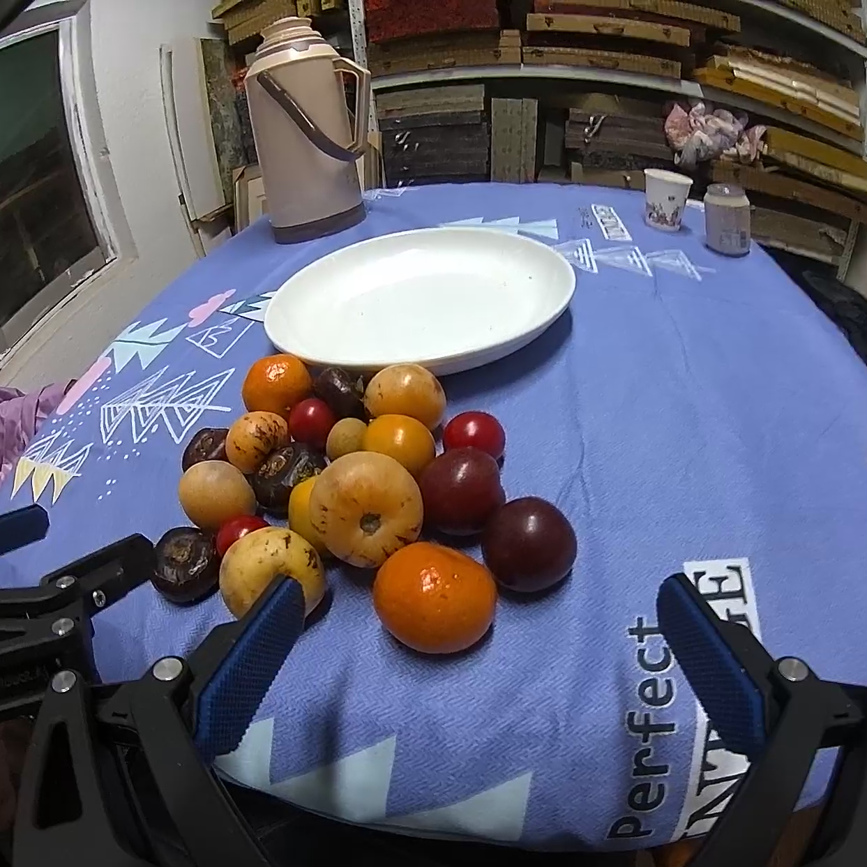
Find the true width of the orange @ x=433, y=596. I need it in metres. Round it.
0.05 meters
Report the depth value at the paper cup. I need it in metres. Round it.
0.47 meters
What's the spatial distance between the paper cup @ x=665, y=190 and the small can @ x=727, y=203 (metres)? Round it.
0.10 meters
